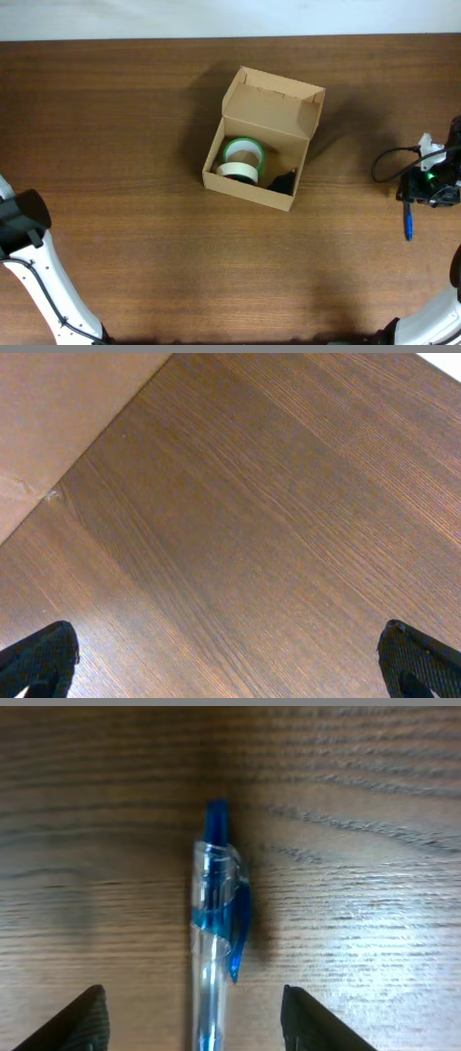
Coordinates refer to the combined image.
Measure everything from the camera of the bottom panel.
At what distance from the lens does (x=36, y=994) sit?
0.382ft

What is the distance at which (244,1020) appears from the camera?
0.390 ft

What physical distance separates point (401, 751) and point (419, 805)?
1.4 centimetres

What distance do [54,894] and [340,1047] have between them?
0.086 meters

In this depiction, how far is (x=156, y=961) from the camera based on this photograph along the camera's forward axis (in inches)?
4.33

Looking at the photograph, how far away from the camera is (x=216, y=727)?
0.274 feet

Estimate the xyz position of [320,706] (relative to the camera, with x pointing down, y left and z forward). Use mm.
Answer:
(-40, -21, 82)

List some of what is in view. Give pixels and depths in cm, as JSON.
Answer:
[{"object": "pen", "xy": [216, 941], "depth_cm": 10.0}]

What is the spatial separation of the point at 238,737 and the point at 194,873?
0.037 meters

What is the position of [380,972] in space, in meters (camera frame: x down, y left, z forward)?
(0.029, -0.045, 0.110)

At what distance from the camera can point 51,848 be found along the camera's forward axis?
9.6cm

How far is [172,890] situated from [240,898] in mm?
20

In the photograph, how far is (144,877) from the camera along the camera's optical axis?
9.9 centimetres

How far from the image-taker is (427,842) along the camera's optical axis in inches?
3.71

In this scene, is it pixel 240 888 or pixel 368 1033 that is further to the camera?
pixel 368 1033

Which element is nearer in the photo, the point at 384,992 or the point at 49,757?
the point at 49,757

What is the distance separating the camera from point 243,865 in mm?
97
